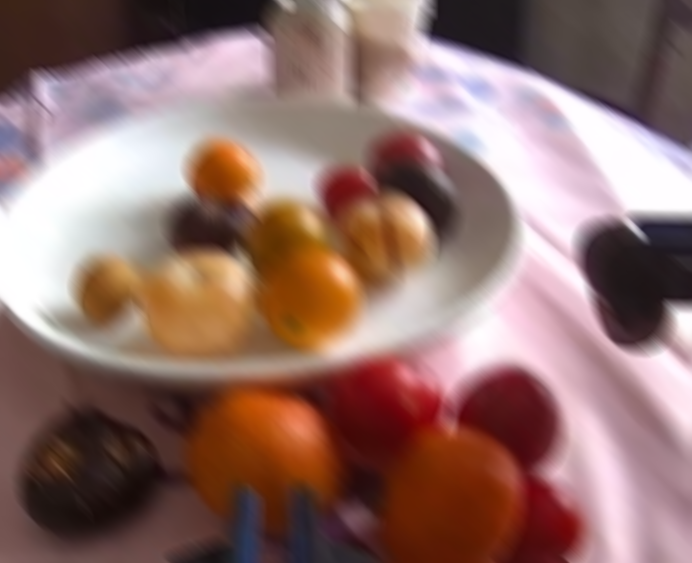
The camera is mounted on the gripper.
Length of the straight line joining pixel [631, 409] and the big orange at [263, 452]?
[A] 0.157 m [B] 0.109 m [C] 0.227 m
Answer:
A
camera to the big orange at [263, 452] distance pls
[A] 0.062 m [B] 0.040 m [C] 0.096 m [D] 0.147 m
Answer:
D
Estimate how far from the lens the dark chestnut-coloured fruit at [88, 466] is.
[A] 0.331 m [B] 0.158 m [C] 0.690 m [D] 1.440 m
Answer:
B
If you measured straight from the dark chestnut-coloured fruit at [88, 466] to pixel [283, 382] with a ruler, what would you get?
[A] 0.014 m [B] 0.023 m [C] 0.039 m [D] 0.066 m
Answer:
D
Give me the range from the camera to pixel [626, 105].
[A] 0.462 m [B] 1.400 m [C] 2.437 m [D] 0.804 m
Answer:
B
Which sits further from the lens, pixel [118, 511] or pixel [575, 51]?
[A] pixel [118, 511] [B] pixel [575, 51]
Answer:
B
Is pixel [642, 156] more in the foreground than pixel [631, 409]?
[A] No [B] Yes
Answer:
A
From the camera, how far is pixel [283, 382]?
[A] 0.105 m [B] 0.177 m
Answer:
B
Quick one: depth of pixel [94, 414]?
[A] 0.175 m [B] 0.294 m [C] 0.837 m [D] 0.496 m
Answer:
A
